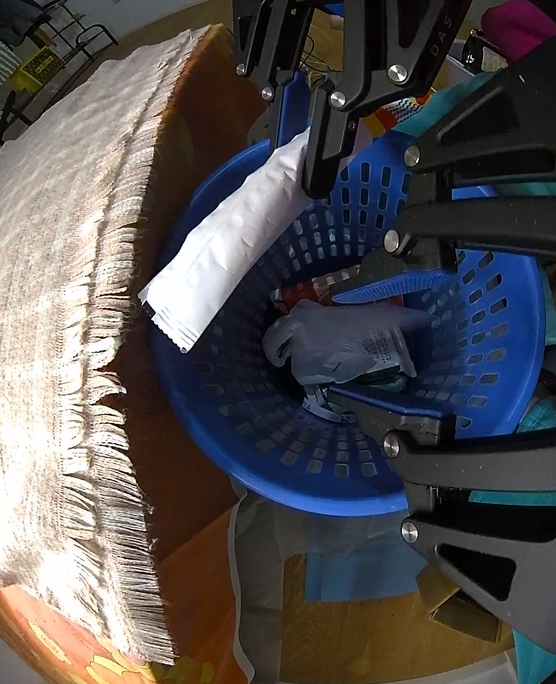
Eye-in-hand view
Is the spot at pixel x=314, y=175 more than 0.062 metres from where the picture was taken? Yes
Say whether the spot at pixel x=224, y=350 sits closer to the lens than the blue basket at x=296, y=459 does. No
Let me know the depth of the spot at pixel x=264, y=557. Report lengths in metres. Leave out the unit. 0.336
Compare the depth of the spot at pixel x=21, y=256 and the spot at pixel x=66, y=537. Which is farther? spot at pixel x=21, y=256
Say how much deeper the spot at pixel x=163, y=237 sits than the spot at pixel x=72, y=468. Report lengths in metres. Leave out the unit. 0.055
